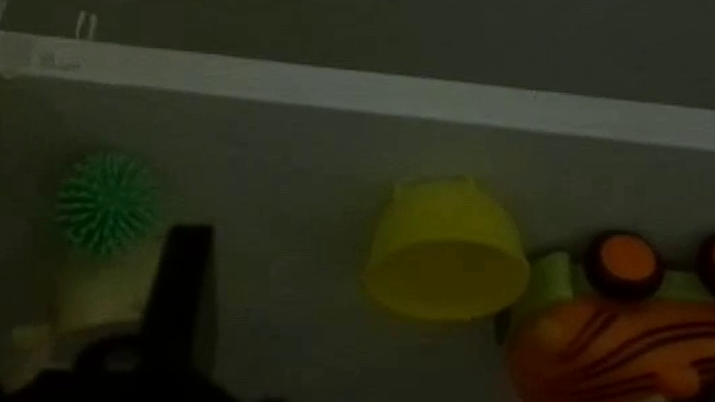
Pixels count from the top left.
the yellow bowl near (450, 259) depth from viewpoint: 353 millimetres
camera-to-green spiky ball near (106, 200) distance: 345 millimetres
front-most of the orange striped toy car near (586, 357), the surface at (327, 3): the orange striped toy car near (586, 357)
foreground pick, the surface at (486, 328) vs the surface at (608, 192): the surface at (608, 192)
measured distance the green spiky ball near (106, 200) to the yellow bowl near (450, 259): 123 millimetres
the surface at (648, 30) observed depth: 687 millimetres
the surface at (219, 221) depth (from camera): 388 millimetres
